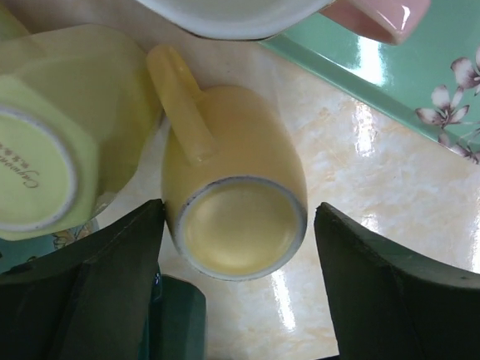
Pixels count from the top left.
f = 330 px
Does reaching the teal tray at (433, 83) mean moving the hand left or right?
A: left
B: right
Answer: B
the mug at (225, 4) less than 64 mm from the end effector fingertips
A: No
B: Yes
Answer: A
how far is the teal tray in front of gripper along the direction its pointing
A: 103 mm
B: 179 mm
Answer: A
